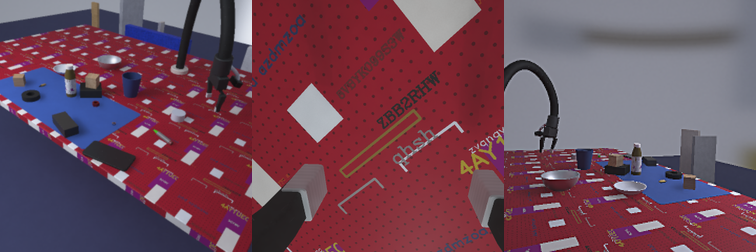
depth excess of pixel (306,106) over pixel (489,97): 35 mm
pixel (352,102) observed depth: 128 mm
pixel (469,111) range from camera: 108 mm
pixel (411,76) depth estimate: 112 mm
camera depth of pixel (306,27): 123 mm
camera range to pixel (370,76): 120 mm
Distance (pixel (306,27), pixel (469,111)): 119 mm
